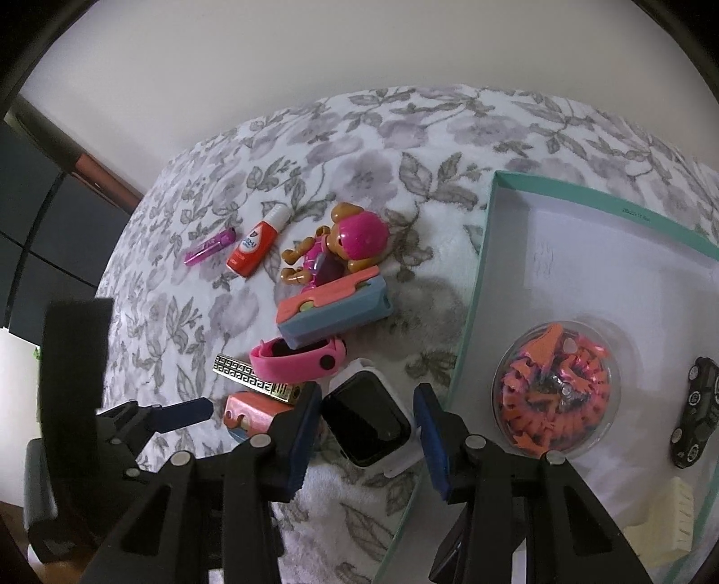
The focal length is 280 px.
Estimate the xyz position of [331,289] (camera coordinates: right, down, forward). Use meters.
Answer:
(-0.020, -0.016, 0.167)

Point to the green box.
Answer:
[477, 310]

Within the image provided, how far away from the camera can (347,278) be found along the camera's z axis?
0.172 m

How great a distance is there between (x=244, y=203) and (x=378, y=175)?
6.53 inches

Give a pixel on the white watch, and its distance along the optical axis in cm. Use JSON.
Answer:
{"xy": [366, 418], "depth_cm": 10.9}

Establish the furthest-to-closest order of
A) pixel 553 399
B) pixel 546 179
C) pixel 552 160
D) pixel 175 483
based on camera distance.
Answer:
1. pixel 552 160
2. pixel 546 179
3. pixel 553 399
4. pixel 175 483

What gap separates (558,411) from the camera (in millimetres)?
103

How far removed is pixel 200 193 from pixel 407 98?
334mm

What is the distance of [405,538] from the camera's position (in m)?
0.126

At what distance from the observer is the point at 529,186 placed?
5.81 inches

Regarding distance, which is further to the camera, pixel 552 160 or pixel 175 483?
pixel 552 160

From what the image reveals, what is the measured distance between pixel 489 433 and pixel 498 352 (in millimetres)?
47

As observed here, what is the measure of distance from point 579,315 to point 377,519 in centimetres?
17.6

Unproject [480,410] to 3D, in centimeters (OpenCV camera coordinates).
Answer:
(6.4, 5.3, 13.8)

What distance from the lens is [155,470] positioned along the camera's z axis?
0.211 meters

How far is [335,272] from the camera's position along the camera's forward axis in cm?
19.2

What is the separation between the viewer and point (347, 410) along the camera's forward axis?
0.112m

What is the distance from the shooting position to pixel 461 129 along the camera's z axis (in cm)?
21.0

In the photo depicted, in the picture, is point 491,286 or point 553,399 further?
point 491,286
